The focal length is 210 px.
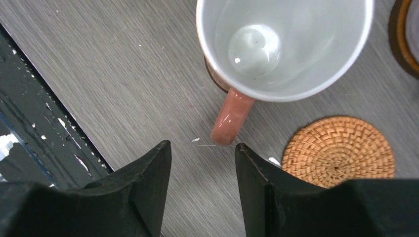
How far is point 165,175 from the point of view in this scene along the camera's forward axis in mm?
129

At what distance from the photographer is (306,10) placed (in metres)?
0.130

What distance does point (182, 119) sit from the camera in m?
0.221

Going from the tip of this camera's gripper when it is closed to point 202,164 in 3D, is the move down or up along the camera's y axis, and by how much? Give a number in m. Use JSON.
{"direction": "down", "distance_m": 0.027}

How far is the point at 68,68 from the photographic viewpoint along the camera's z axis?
223 millimetres

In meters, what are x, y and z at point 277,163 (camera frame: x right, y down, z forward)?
(0.073, 0.043, 0.218)

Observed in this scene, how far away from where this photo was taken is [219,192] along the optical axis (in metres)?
0.228

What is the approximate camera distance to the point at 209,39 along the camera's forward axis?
0.349ft

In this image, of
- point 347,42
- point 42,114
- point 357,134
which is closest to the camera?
point 347,42

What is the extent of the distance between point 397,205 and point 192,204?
21.9 cm

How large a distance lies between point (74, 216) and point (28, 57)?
256 millimetres

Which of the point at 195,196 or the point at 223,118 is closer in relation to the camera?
the point at 223,118

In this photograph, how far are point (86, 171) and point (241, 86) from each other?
0.695ft

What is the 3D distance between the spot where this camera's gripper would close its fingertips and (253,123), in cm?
8.4

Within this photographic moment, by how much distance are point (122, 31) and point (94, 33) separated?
0.095 ft

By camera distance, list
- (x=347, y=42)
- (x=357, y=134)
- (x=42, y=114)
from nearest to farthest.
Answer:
(x=347, y=42) → (x=357, y=134) → (x=42, y=114)

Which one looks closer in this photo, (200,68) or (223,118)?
(223,118)

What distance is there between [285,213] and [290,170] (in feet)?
0.566

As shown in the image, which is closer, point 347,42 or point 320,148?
point 347,42

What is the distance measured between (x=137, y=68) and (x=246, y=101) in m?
0.138

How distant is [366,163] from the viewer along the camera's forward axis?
0.207 m

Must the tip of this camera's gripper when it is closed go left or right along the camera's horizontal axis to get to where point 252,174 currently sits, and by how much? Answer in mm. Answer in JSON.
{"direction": "right", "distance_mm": 23}

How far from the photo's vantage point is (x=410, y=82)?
19.9cm

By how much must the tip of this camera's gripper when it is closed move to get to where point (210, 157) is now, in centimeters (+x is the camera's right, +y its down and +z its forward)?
(0.6, 2.0, 7.4)

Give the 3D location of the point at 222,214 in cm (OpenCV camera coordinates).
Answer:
(1.6, 10.1, 23.1)

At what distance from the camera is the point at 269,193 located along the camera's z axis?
6.7 cm

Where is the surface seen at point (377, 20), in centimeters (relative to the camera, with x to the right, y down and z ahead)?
(15.7, -9.2, 19.4)
